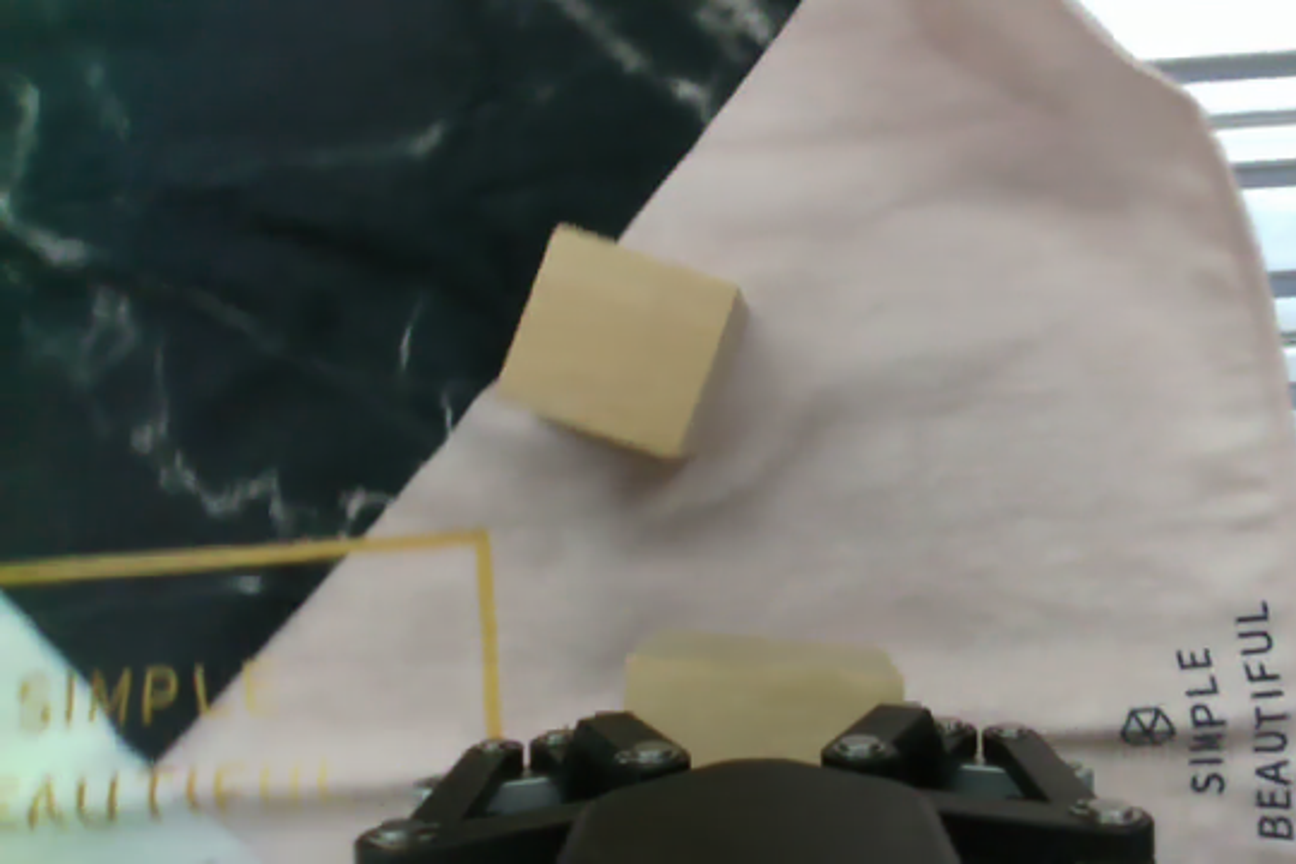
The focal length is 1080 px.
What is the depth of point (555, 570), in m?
0.39
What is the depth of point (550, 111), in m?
0.40
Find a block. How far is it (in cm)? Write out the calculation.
Pixel: (632, 320)
Endpoints: (526, 311), (718, 380)
Span in pixels = √((718 − 526)² + (380 − 311)²) = 204 px
Actual span ≈ 6.3 cm
Distance = focal length × actual span ÷ span in pixels = 1080 × 6.3 ÷ 204 = 33.4 cm
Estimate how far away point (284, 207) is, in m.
0.40
